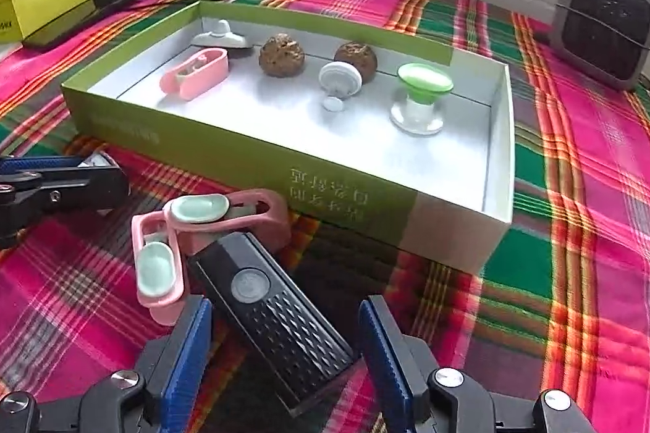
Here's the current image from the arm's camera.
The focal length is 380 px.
How much jaw opening does the black remote require, in cm? Use a full sentence.
The true width of the black remote is 2.2 cm.
How much distance separates the camera from the green knob, in cm? Use a full sentence.
The green knob has a depth from the camera of 18.9 cm.
From this vantage point, how far off is the round power button, in cm? Use a full sentence.
The camera sees the round power button at a depth of 11.8 cm.
